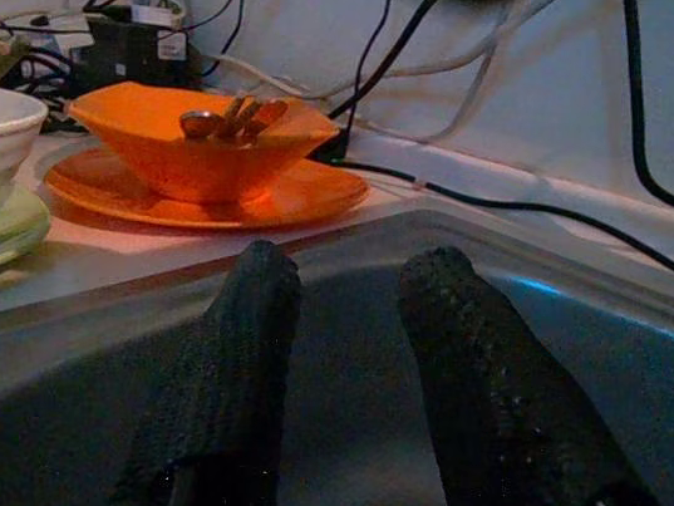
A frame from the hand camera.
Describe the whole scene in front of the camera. Two dark, textured gripper fingers reach over a grey metal sink basin. On the counter behind it, an orange bowl with some utensils in it sits on an orange plate, with part of a white bowl and a light green dish at the left edge. Several black and white cables run along the pale wall in the background.
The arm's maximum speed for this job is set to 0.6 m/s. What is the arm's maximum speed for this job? 0.6 m/s
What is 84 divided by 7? 84 divided by 7 is 12.
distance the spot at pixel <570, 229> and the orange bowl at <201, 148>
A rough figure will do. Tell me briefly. Estimated: 27 centimetres.
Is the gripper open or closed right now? The gripper is open, with a clear gap between its two dark fingers.
